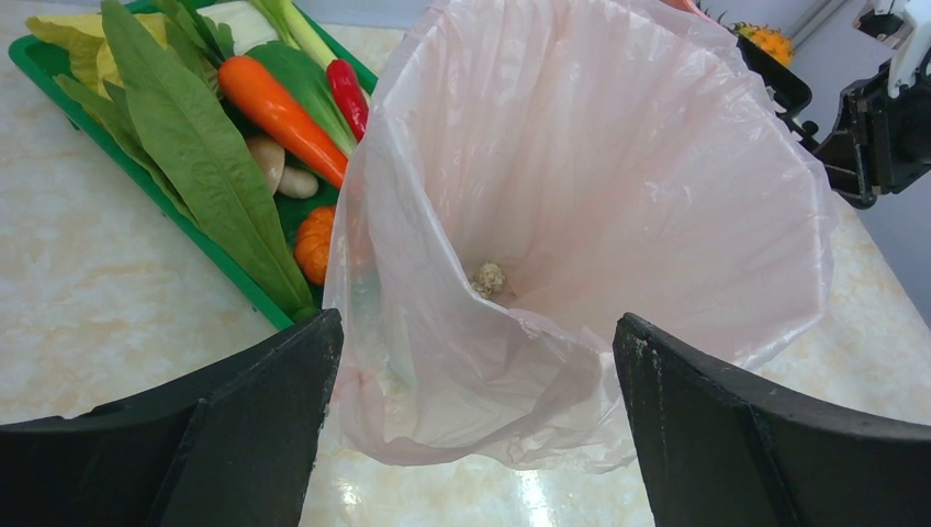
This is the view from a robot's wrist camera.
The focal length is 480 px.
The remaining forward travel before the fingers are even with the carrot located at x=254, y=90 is 0.290 m.
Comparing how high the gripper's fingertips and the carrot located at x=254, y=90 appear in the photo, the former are lower.
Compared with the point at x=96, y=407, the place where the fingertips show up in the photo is higher.
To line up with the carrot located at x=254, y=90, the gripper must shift left.
